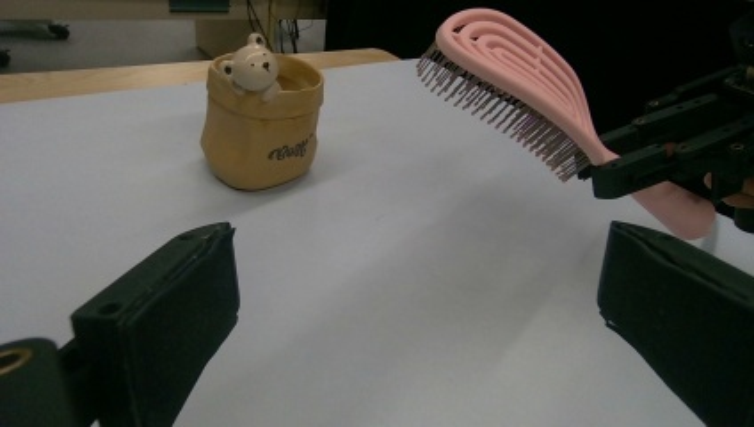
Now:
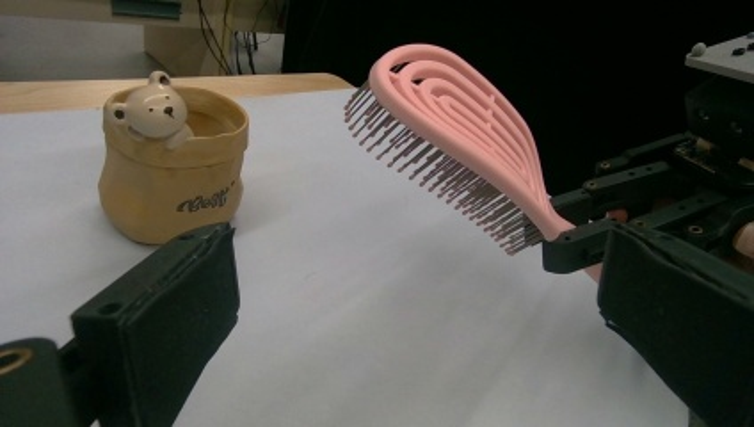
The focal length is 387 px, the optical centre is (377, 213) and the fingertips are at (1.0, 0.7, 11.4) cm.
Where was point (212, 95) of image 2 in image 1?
[289, 59]
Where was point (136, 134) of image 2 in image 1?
[238, 88]
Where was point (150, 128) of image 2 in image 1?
[250, 82]
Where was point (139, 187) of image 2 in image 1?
[238, 137]
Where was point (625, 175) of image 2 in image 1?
[673, 109]
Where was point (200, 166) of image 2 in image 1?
[287, 118]
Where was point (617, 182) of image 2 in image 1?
[666, 116]
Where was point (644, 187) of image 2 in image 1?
[692, 119]
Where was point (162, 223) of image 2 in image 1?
[255, 169]
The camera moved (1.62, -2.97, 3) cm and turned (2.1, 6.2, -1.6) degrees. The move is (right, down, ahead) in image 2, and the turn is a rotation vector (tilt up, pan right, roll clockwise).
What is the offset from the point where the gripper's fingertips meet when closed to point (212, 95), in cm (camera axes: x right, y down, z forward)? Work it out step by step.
Match in image 1: (289, 59)
Lens distortion: small
Corrected for the turn = (289, 59) rotated by (-2.1, -6.2, 1.6) degrees = (250, 68)
Shift in x = 250 - 212 = 38 px
Pixels from centre = 250 - 377 = -127 px
Depth = (focal length * move right - pixels from centre * move ahead) / shift = (387 * 1.62 - (-127) * 3) / 38 = (626.94 - (-381)) / 38 = 1007.94 / 38 = 26.5 cm
Right of the camera = (x - centre x) * depth / focal length = (212 - 377) * 26.5 / 387 = -11.3 cm
Down from the camera = (y - centre y) * depth / focal length = (95 - 213) * 26.5 / 387 = -8.1 cm
Offset = (right, down, depth) - fingertips = (-11.3, -8.1, 26.5) - (1.0, 0.7, 11.4) = (-12.3, -8.8, 15.1) cm
Would closing now pinch that exact spot? no
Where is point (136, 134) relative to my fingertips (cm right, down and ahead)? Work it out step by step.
Match in image 1: (238, 88)
Lens distortion: small
Corrected for the turn = (238, 88) rotated by (-2.1, -6.2, 1.6) degrees = (194, 94)
Shift in x = 194 - 136 = 58 px
Pixels from centre = 194 - 377 = -183 px
Depth = (focal length * move right - pixels from centre * move ahead) / shift = (387 * 1.62 - (-183) * 3) / 58 = (626.94 - (-549)) / 58 = 1175.94 / 58 = 20.3 cm
Right of the camera: about -12.8 cm
Down from the camera: about -4.2 cm
Offset = (right, down, depth) - fingertips = (-12.8, -4.2, 20.3) - (1.0, 0.7, 11.4) = (-13.8, -4.9, 8.9) cm
Would closing now pinch that exact spot? no
